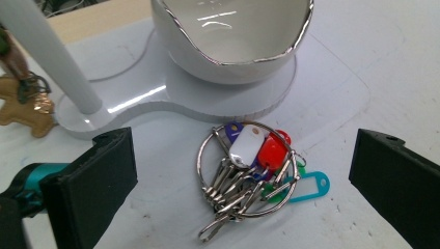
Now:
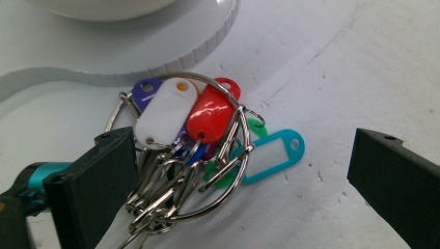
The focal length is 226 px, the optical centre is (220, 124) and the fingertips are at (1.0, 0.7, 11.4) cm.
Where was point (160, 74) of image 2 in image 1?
[238, 120]
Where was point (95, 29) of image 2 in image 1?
[203, 84]
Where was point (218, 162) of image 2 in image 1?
[275, 184]
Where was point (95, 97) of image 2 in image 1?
[193, 126]
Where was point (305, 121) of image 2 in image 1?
[330, 169]
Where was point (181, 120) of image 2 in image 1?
[255, 152]
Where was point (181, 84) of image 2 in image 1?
[254, 129]
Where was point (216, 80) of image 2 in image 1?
[276, 131]
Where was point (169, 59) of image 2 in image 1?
[248, 112]
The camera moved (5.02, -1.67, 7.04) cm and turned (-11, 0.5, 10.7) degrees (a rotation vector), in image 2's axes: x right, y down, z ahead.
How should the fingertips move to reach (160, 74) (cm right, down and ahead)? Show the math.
Match in image 1: (238, 120)
Lens distortion: small
Corrected for the turn = (238, 120) rotated by (11, -0.5, -10.7) degrees = (231, 73)
Shift in x = 231 - 160 = 71 px
Pixels from centre = 231 - 220 = 11 px
Depth = (focal length * move right - pixels from centre * move ahead) / shift = (226 * 5.02 - 11 * 7.04) / 71 = (1134.52 - 77.44) / 71 = 1057.08 / 71 = 14.9 cm
Right of the camera = (x - centre x) * depth / focal length = (160 - 220) * 14.9 / 226 = -4.0 cm
Down from the camera = (y - centre y) * depth / focal length = (74 - 124) * 14.9 / 226 = -3.3 cm
From the fingertips = (right, down, depth) - fingertips = (-4.0, -3.3, 14.9) - (1.0, 0.7, 11.4) = (-5.0, -4.0, 3.5) cm
Is that point where the fingertips would close? no
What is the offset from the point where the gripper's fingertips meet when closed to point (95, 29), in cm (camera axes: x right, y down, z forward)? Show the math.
Match in image 1: (203, 84)
Lens distortion: small
Corrected for the turn = (203, 84) rotated by (11, -0.5, -10.7) degrees = (188, 42)
Shift in x = 188 - 95 = 93 px
Pixels from centre = 188 - 220 = -32 px
Depth = (focal length * move right - pixels from centre * move ahead) / shift = (226 * 5.02 - (-32) * 7.04) / 93 = (1134.52 - (-225.28)) / 93 = 1359.8 / 93 = 14.6 cm
Right of the camera = (x - centre x) * depth / focal length = (95 - 220) * 14.6 / 226 = -8.1 cm
Down from the camera = (y - centre y) * depth / focal length = (29 - 124) * 14.6 / 226 = -6.1 cm
From the fingertips = (right, down, depth) - fingertips = (-8.1, -6.1, 14.6) - (1.0, 0.7, 11.4) = (-9.1, -6.8, 3.2) cm
Is that point where the fingertips would close? no
